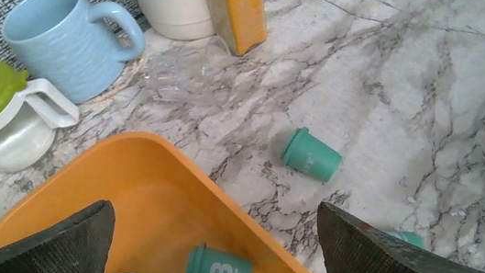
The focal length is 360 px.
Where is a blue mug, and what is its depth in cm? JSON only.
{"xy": [58, 33], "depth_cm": 33.0}
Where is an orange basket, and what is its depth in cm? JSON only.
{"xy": [170, 210], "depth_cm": 30.2}
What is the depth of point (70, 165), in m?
0.270
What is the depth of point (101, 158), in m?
0.280
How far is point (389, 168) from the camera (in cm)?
28.7
